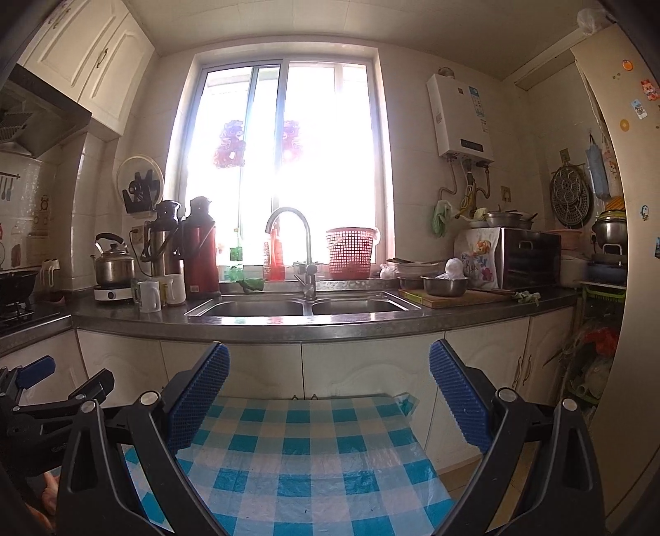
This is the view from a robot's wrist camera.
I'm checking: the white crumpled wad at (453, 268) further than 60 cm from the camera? Yes
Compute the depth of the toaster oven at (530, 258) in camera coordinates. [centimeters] Roughly 86.4 cm
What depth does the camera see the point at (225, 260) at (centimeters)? Roughly 112.6 cm
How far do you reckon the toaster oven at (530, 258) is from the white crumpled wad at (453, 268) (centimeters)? Roughly 46.9 cm
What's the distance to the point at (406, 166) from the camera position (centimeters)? Roughly 115.5 cm
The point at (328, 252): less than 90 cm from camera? No
